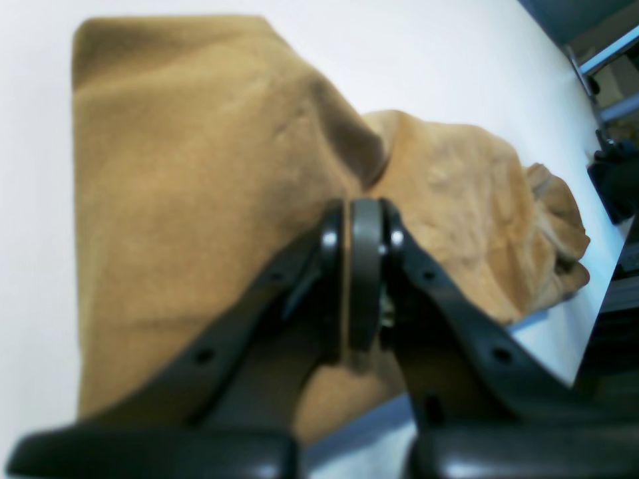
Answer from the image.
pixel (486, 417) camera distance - 2.2 inches
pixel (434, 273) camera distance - 3.4 inches
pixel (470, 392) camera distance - 2.4 inches
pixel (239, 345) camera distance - 2.6 inches
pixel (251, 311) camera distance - 3.0 inches
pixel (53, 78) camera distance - 5.4 inches
